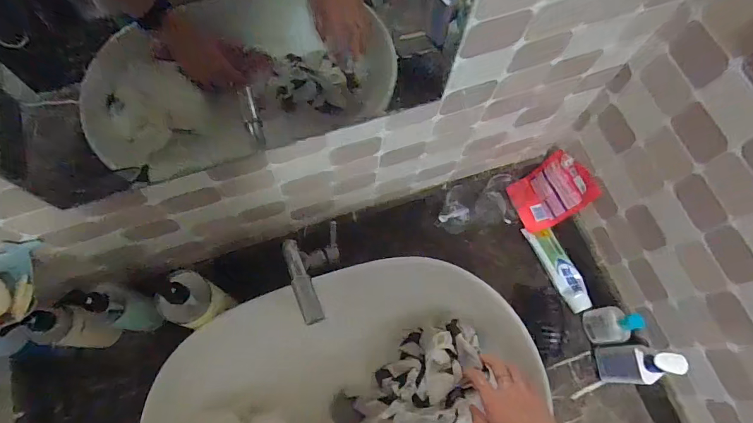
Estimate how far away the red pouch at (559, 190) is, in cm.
75.4
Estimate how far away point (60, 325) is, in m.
0.598
